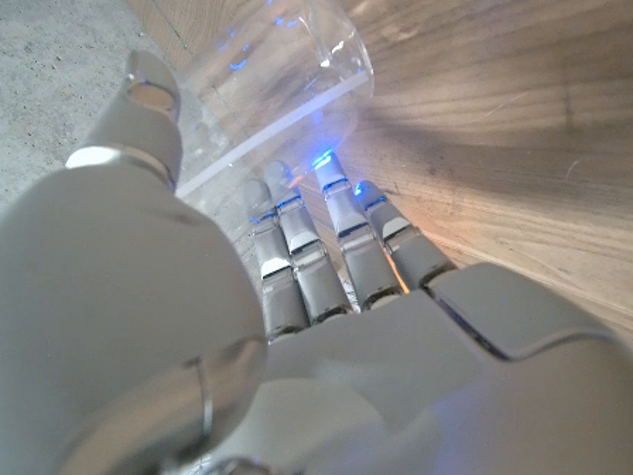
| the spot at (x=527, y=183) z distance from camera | 15.4 centimetres. |
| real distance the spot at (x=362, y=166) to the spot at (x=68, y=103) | 67.8 centimetres. |
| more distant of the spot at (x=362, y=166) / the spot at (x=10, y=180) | The spot at (x=10, y=180). |
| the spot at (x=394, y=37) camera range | 16.1 centimetres. |
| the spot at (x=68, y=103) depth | 65.5 centimetres. |
